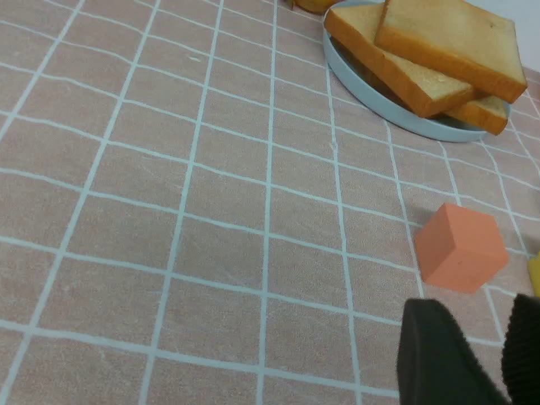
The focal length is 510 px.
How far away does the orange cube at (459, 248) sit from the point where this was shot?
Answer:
28.2 cm.
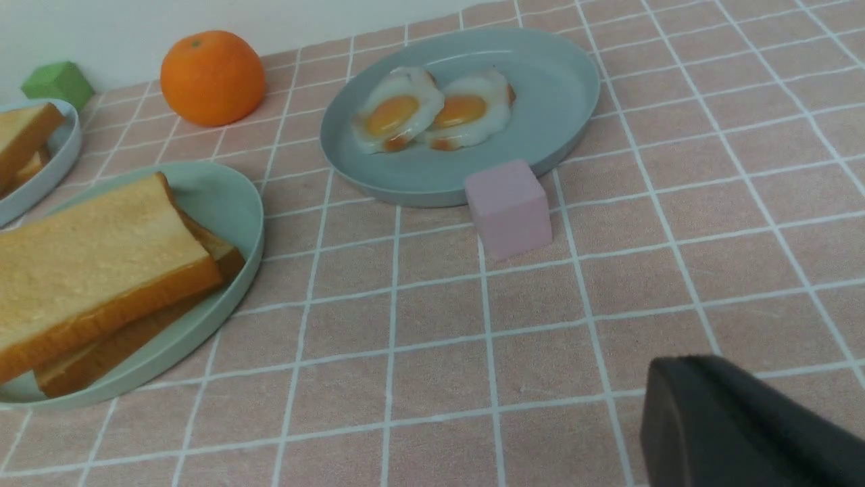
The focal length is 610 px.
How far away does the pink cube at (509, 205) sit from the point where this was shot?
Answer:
29.9 cm.
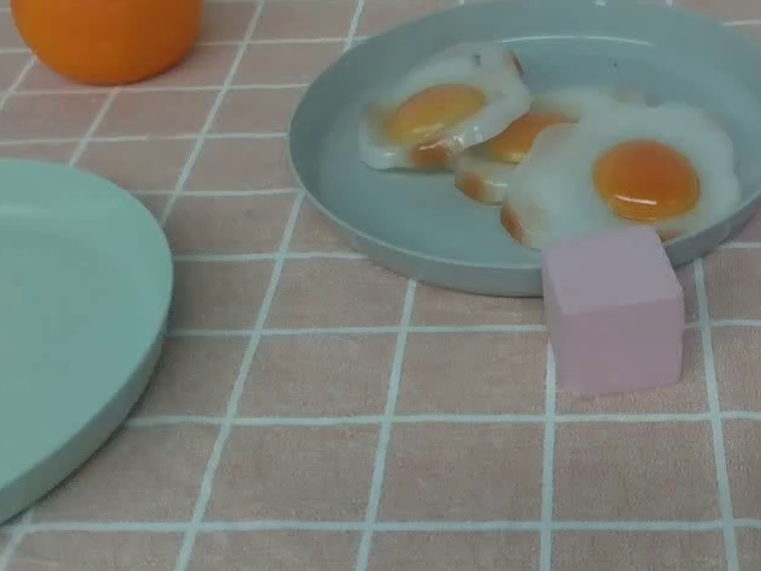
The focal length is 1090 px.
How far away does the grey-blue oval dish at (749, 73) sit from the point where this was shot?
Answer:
42.5 cm.
